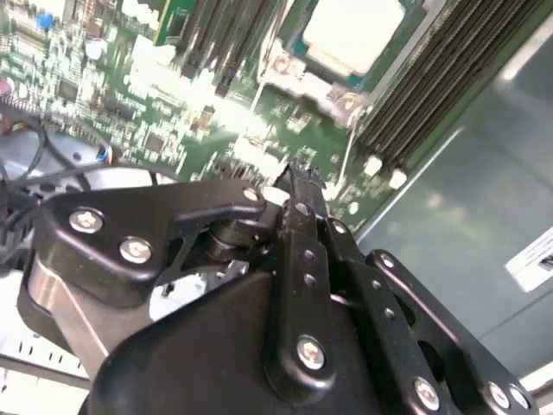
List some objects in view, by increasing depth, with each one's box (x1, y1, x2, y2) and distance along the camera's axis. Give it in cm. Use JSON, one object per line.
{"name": "black memory slot", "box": [216, 0, 283, 96], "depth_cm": 18.3}
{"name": "black memory slot", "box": [357, 0, 488, 147], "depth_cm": 18.4}
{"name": "black memory slot", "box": [176, 0, 224, 56], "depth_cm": 18.4}
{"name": "black memory slot", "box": [182, 0, 237, 78], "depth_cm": 19.0}
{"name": "black memory slot", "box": [376, 0, 510, 154], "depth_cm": 19.3}
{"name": "black memory slot", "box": [216, 0, 270, 96], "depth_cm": 19.7}
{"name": "green circuit board", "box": [0, 1, 392, 231], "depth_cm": 20.3}
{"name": "black memory slot", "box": [391, 1, 539, 164], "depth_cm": 21.6}

